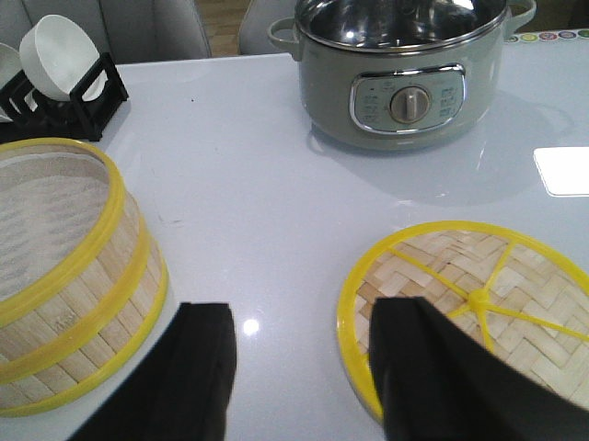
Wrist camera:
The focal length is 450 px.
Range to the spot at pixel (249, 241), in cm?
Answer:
About 49.1 cm from the camera.
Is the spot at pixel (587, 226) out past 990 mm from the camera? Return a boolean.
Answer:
False
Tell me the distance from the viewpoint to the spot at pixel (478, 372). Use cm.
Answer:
7.3 cm or so.
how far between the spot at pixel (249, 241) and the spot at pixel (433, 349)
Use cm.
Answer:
It comes to 41.2 cm.
